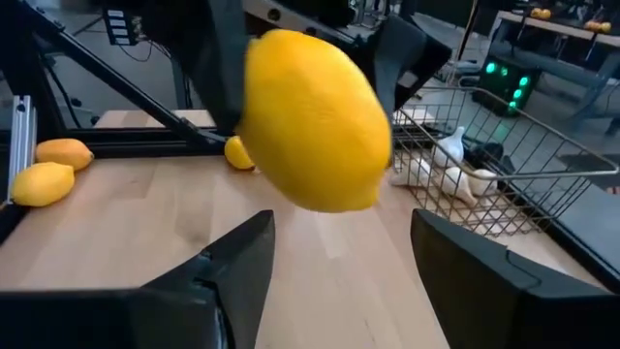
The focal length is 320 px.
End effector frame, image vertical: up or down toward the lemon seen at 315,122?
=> Judging by the wrist camera, the tool tip reaches alignment with the lemon seen at 315,122 by moving up.
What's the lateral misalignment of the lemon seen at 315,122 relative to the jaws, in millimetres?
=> The TCP must translate sideways to align with the lemon seen at 315,122, by 9 millimeters left.
